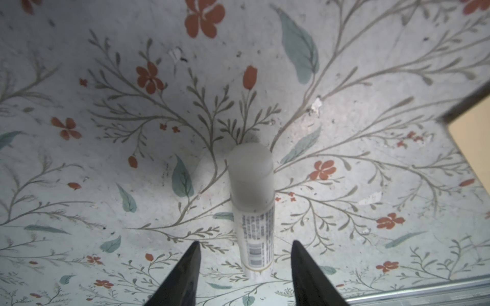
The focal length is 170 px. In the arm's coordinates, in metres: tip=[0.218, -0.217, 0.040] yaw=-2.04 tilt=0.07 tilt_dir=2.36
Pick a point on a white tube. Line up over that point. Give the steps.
White tube: pixel (252, 201)
Going straight down, the gripper lands at: (244, 238)
Error right in the picture ≈ 0.005 m
Error up in the picture ≈ 0.028 m
Picture right, in the arm's axes = (cos(yaw), sin(yaw)) = (cos(-2.04), sin(-2.04)) = (-0.452, -0.892)
Picture up, in the arm's axes = (-sin(yaw), cos(yaw)) = (0.892, -0.452)
Move = error right × picture right + error up × picture up = 0.005 × (-0.452, -0.892) + 0.028 × (0.892, -0.452) = (0.023, -0.017) m
New position = tip + move = (0.218, -0.217) + (0.023, -0.017) = (0.241, -0.234) m
Distance to move = √(0.023² + (-0.017)²) = 0.029 m
Lined up to begin with (within 0.02 m)? 0.029 ≥ 0.02, so no
